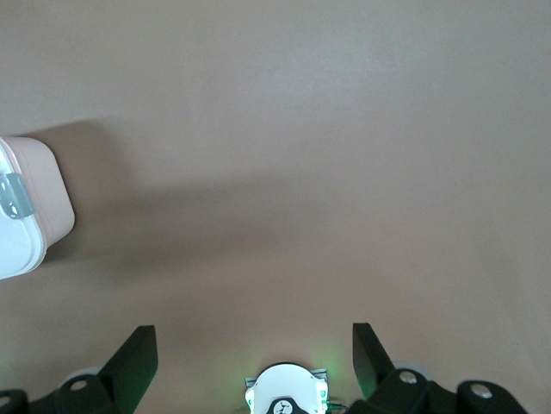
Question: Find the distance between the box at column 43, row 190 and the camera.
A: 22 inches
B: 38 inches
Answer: A

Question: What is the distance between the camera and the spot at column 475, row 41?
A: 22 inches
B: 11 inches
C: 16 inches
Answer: A

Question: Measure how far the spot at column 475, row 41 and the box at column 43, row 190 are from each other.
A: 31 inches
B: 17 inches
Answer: A

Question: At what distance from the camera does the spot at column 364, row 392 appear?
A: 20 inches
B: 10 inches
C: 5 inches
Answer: C

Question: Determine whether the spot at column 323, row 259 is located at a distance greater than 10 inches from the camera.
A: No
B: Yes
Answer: B

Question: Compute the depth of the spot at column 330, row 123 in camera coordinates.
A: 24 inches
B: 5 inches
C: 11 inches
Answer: A

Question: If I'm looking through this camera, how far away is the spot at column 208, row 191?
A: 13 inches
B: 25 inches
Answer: B

